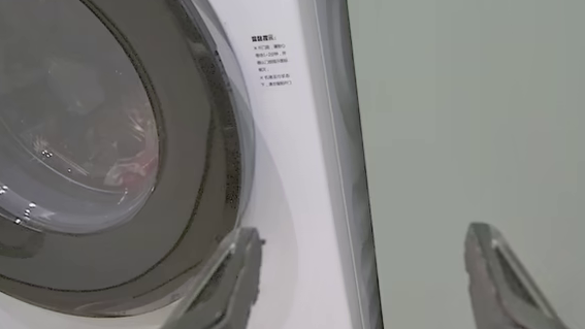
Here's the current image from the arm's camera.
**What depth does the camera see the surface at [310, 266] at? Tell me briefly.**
I'd say 22 inches.

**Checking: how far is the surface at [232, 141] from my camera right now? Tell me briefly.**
I'd say 19 inches.

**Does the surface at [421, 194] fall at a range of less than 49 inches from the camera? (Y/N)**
Y

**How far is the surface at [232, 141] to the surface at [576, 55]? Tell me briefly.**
They're about 12 inches apart.

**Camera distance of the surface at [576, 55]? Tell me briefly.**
Around 16 inches.

